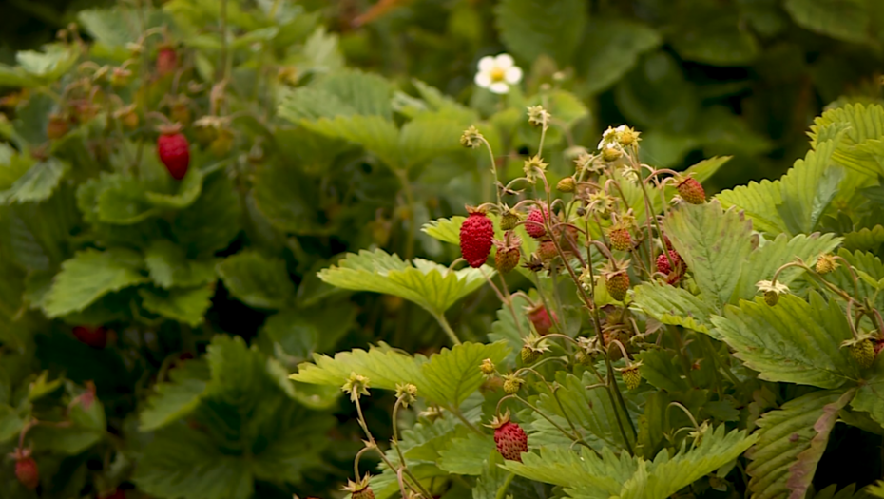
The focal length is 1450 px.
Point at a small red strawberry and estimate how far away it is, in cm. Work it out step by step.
Pixel: (476, 238)
Edges: (474, 267), (477, 210)
Span in the image = √((477 - 474)² + (267 - 210)²) = 57 px
Actual span ≈ 1.7 cm
Distance from the camera = focal length · actual span / span in the image = 1450 · 1.7 / 57 = 43.2 cm
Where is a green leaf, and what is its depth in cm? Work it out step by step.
Pixel: (405, 278)
Edges: (321, 271), (479, 286)
Span in the image = √((479 - 321)² + (286 - 271)²) = 159 px
Actual span ≈ 5.2 cm
Distance from the camera = focal length · actual span / span in the image = 1450 · 5.2 / 159 = 47.4 cm
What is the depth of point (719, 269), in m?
0.418
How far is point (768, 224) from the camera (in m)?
0.451
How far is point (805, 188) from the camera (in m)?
0.440
